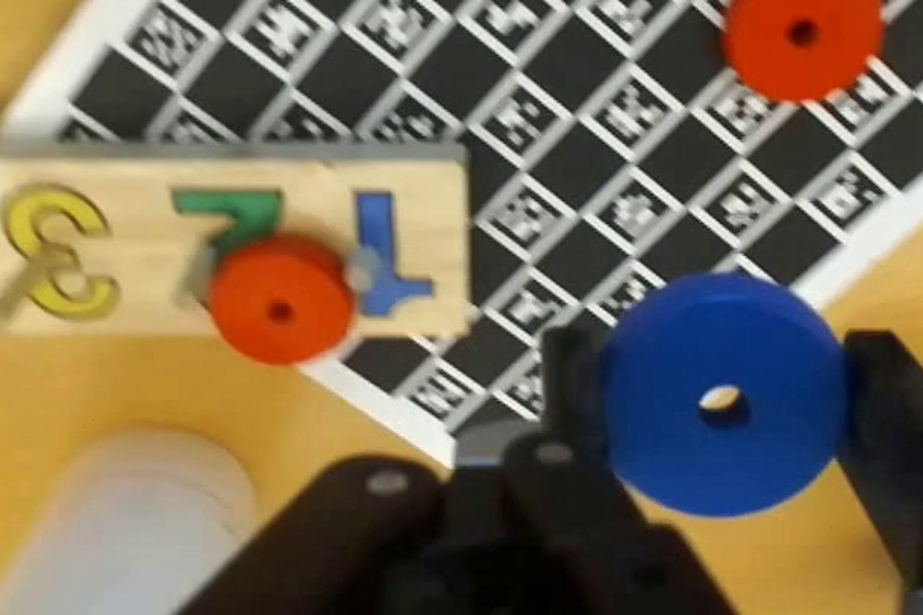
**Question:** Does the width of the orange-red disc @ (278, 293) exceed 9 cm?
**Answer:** no

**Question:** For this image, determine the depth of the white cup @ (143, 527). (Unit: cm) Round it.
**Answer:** 31 cm or so.

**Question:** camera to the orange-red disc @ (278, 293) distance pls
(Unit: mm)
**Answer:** About 279 mm from the camera.

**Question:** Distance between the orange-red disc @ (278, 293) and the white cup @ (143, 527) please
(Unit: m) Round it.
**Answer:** roughly 0.09 m

